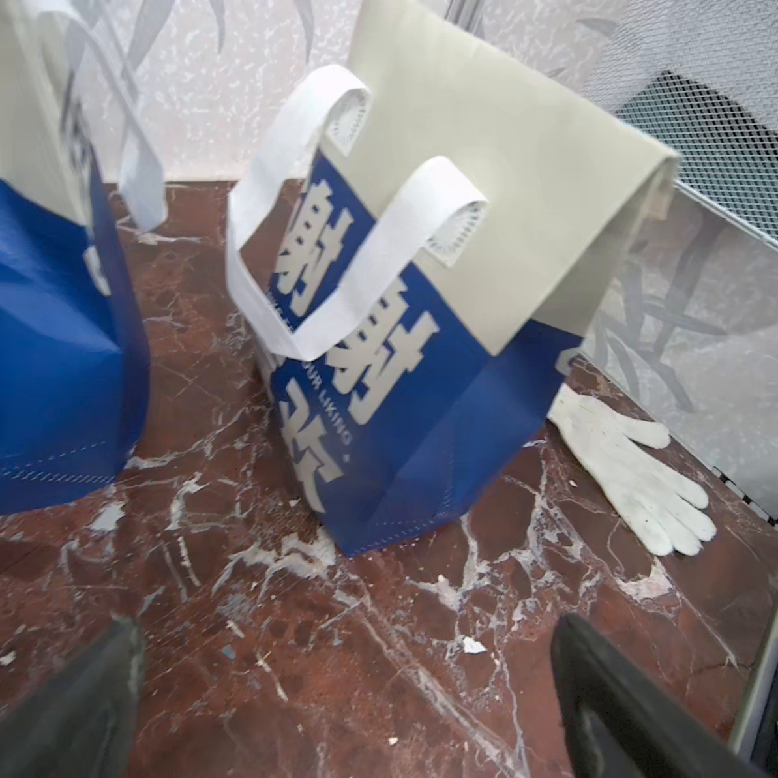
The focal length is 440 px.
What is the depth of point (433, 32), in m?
0.186
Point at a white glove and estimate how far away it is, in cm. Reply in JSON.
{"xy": [656, 498], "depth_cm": 43.7}
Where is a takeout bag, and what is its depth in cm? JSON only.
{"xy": [482, 191], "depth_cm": 17.3}
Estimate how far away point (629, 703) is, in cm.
6.9
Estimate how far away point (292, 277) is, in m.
0.278
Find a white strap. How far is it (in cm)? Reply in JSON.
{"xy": [438, 202], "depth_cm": 17.3}
